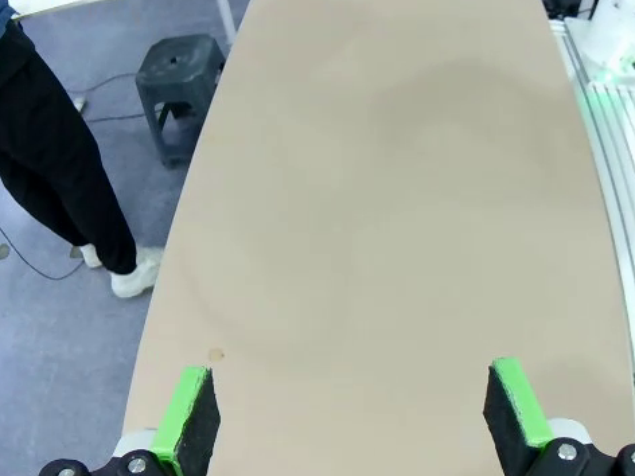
the spot at (351, 237) depth (cm) ... 62
depth of the spot at (22, 469) (cm) ... 133
range to the spot at (232, 38) (cm) ... 147
camera depth of the spot at (197, 63) (cm) ... 156
Euclidean the spot at (197, 63)–the spot at (232, 38) (cm) ... 17
spatial distance the spot at (85, 322) to the spot at (22, 469) (cm) ... 59
